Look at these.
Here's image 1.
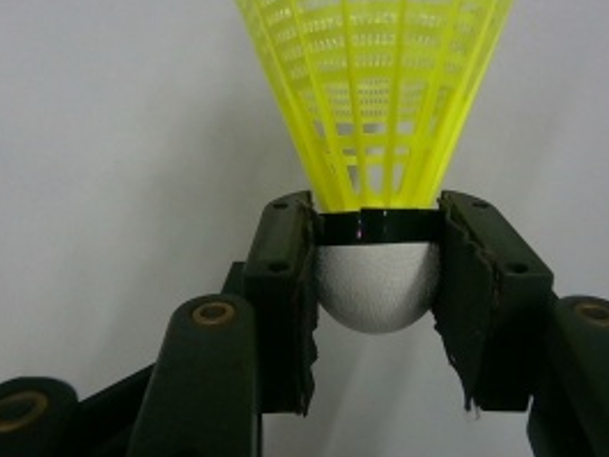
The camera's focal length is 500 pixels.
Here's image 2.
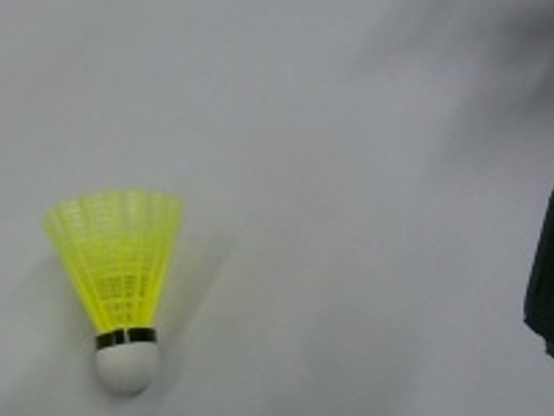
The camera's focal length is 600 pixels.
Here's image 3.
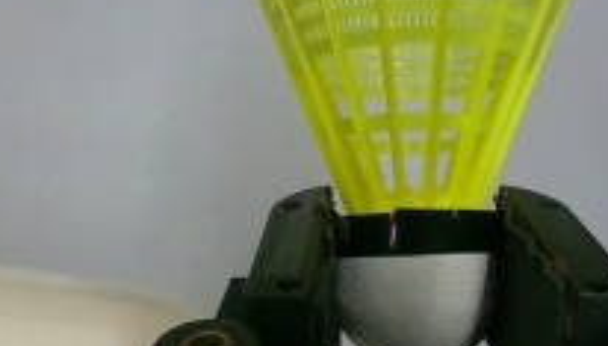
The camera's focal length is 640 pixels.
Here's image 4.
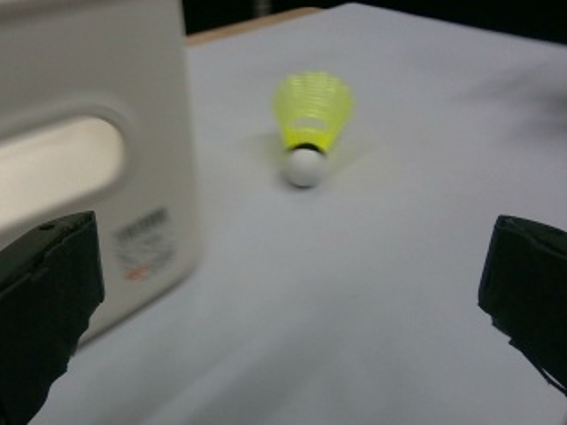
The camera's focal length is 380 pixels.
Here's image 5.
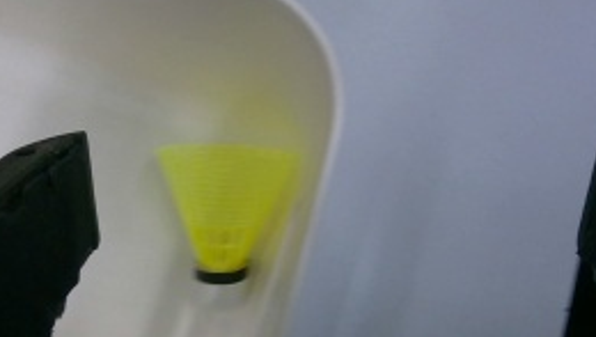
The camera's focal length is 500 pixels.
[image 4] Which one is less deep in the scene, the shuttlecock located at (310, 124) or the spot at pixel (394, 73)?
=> The shuttlecock located at (310, 124).
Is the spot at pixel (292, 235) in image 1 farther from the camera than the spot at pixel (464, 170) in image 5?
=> No.
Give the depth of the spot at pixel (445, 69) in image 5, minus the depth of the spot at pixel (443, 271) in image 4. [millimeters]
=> 61 millimeters.
